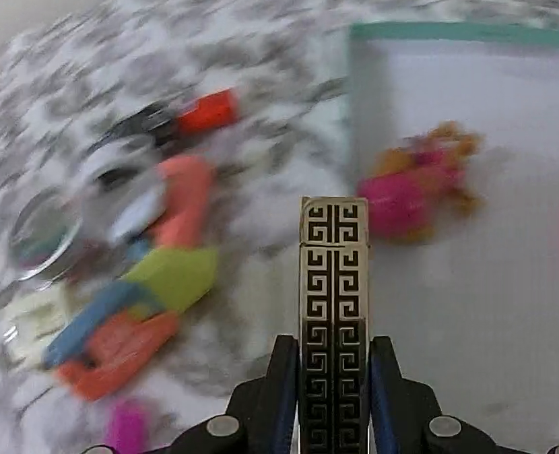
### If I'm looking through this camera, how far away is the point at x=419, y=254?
0.207 metres

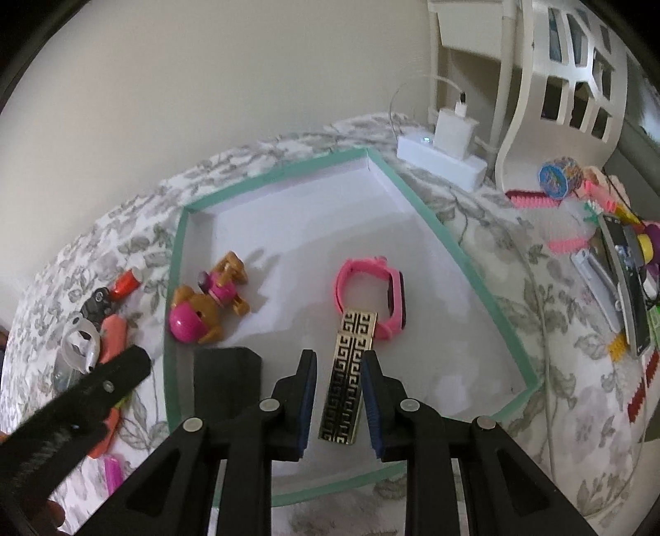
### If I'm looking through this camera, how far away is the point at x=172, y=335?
0.166 metres

